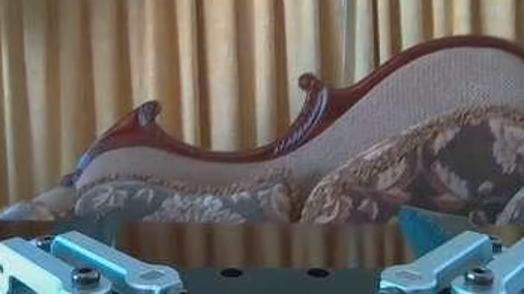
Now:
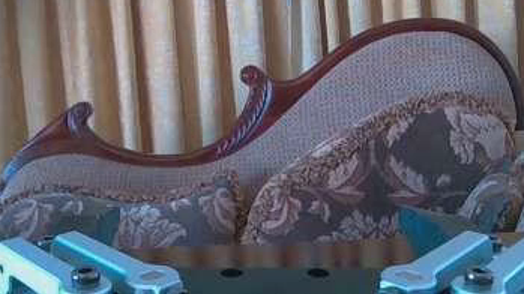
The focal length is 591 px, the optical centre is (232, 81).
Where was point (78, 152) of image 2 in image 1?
[147, 145]
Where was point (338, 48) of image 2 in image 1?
[390, 60]
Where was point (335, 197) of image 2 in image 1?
[383, 197]
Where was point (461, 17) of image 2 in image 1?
[510, 34]
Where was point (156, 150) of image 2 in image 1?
[214, 147]
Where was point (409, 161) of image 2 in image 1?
[453, 167]
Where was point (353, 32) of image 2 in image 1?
[404, 45]
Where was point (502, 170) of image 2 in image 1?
out of view
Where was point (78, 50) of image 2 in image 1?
[146, 52]
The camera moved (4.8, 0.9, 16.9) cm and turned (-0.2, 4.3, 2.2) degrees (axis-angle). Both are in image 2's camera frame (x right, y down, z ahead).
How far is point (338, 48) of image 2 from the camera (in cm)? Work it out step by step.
In image 1: (390, 60)
Lens distortion: small
With the camera's turn undone = (390, 60) rotated by (0.2, -4.3, -2.2) degrees = (342, 53)
Disparity in y = 53 − 48 = 5 px, too small to triangulate
Depth ≈ 184.1 cm
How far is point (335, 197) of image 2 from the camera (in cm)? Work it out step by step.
In image 1: (383, 197)
Lens distortion: small
With the camera's turn undone = (383, 197) rotated by (0.2, -4.3, -2.2) degrees = (341, 188)
Disparity in y = 188 − 197 = -9 px, too small to triangulate
Depth ≈ 153.1 cm
